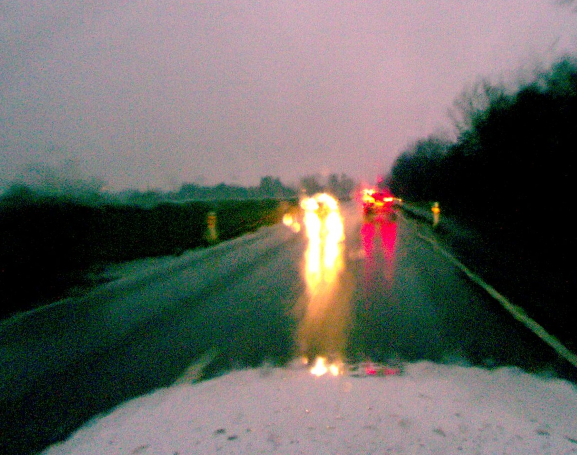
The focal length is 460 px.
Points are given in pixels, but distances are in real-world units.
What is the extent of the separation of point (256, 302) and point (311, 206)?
30.9 metres

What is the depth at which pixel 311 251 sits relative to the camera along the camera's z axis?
41.3 feet

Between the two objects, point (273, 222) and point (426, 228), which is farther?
point (273, 222)

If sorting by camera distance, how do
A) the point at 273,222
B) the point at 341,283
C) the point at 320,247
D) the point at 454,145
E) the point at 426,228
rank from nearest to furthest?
the point at 341,283
the point at 320,247
the point at 426,228
the point at 273,222
the point at 454,145

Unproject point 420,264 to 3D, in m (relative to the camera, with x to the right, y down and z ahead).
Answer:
(2.76, 0.77, 9.34)

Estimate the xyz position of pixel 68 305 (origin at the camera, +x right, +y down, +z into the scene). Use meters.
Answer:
(-3.40, 1.20, 8.18)

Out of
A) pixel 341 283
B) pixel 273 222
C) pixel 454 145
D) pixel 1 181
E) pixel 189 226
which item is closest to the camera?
pixel 341 283

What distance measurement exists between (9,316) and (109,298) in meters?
1.28

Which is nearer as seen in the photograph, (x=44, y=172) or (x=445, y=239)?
(x=44, y=172)

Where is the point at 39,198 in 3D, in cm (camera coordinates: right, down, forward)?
(-712, -90, 1493)

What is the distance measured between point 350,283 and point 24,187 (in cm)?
1253

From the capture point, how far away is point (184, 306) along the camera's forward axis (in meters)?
7.03

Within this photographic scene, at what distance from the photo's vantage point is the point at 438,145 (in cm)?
3969

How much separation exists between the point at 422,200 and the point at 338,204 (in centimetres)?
1785

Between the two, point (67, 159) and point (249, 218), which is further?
point (249, 218)

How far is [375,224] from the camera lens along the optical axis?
24359 millimetres

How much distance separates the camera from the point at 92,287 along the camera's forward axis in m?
9.91

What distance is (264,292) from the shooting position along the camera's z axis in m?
7.31

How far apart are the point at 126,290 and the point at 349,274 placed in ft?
12.9

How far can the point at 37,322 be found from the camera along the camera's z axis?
681cm

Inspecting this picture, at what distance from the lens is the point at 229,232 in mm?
20801

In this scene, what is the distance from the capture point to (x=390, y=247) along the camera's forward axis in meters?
23.9

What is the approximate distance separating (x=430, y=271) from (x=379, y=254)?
15.9 metres
